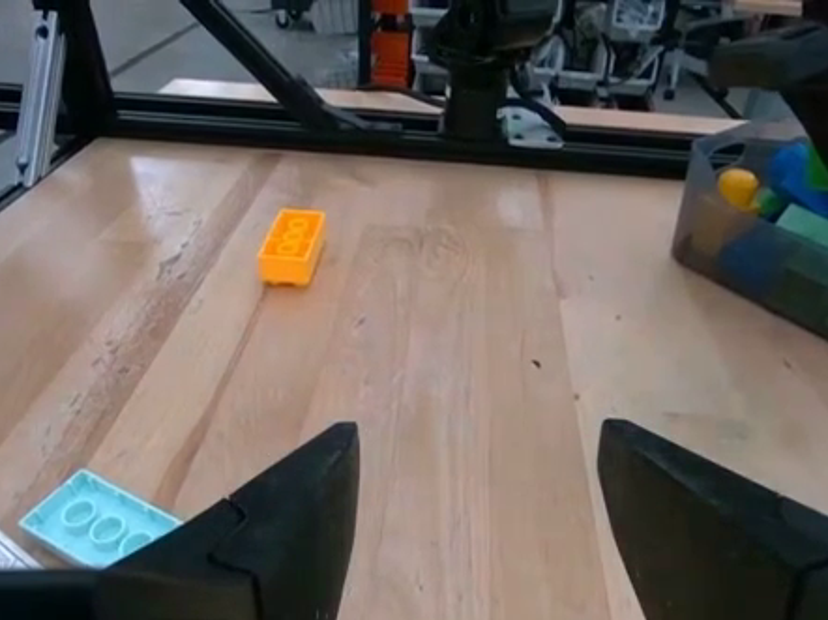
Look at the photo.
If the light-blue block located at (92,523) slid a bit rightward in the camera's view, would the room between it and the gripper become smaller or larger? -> smaller
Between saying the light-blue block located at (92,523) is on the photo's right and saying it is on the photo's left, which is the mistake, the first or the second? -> the first
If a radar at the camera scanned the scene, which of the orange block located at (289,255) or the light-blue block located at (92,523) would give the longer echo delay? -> the orange block
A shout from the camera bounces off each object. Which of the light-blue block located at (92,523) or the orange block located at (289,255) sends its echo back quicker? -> the light-blue block
